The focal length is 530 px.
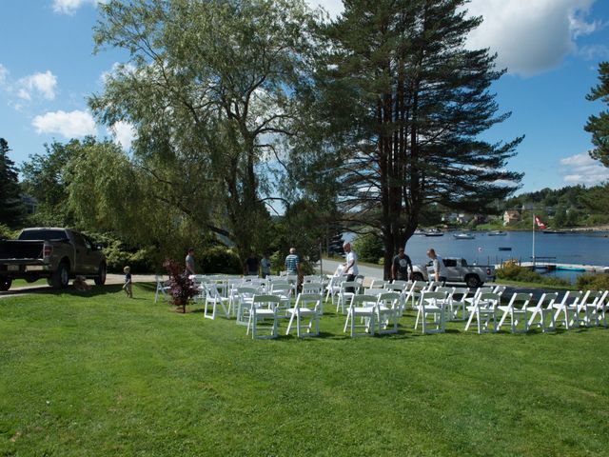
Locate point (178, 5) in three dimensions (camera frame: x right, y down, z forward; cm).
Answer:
(-453, -802, 1922)

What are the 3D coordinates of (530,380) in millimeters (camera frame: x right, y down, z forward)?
(2945, 1978, 6969)

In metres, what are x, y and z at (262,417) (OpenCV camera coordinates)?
(-0.42, 1.89, 5.34)

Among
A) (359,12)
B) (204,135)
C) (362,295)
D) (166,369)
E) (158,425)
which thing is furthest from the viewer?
(359,12)

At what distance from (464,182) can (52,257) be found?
16494 millimetres

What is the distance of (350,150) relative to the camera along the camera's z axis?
23062mm

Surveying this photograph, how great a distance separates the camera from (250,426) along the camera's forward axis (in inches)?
203

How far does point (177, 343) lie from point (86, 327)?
2404mm

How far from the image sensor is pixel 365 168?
958 inches

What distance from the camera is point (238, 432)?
501cm

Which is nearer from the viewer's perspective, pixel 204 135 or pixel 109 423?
pixel 109 423

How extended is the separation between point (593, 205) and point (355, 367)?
23.2 m

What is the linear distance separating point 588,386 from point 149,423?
541 centimetres

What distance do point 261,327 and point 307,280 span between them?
6.28 metres

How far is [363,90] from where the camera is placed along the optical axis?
2167 cm

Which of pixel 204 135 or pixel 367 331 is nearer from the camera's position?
pixel 367 331

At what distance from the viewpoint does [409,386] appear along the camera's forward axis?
21.2 feet

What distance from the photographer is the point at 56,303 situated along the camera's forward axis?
12789 millimetres

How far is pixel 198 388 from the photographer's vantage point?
605 cm

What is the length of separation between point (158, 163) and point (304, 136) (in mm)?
5415

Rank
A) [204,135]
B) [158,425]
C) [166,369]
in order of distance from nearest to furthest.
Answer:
[158,425]
[166,369]
[204,135]

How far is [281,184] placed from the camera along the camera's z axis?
2034 centimetres

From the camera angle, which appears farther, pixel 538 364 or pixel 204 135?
pixel 204 135
